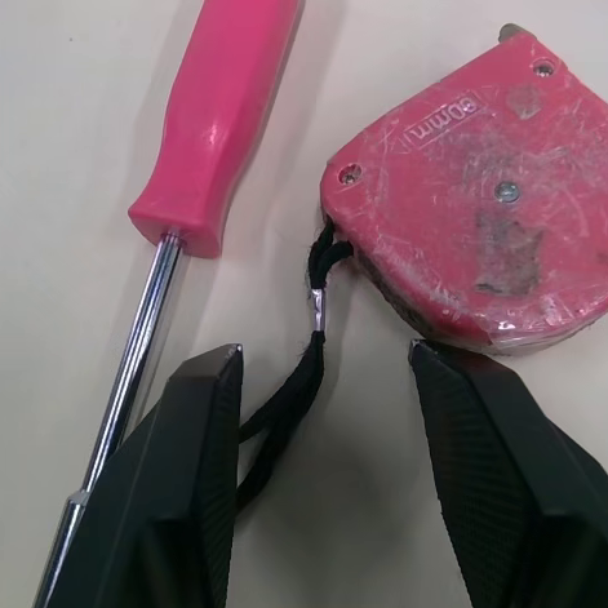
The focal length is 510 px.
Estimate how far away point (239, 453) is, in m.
0.104
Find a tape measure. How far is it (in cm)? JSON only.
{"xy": [509, 247], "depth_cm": 9.0}
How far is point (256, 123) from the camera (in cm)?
12.0
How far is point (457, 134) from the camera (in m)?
0.102
